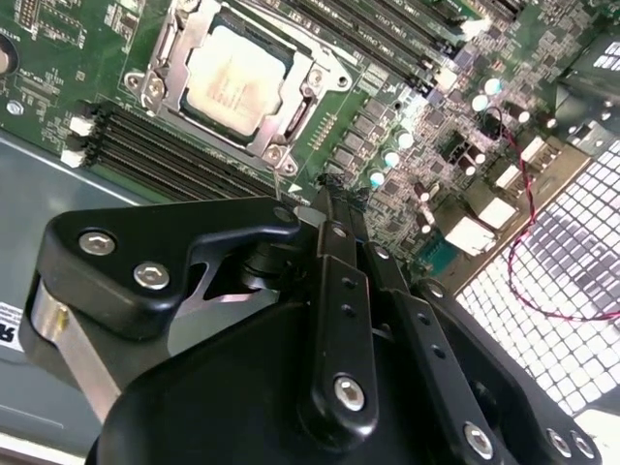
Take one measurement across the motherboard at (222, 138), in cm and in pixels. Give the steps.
Physical size ≈ 29.4 cm
Edges: (21, 138), (552, 138)
Size in the image = 552 - 21 = 531 px
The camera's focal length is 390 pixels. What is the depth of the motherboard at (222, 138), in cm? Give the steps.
Depth = focal length * physical size / size in the image = 390 * 29.4 / 531 = 21.6 cm
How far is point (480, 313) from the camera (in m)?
0.200
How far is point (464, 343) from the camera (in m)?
0.101
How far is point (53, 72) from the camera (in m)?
0.198
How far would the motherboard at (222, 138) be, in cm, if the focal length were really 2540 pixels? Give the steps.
Depth = focal length * physical size / size in the image = 2540 * 29.4 / 531 = 140.6 cm
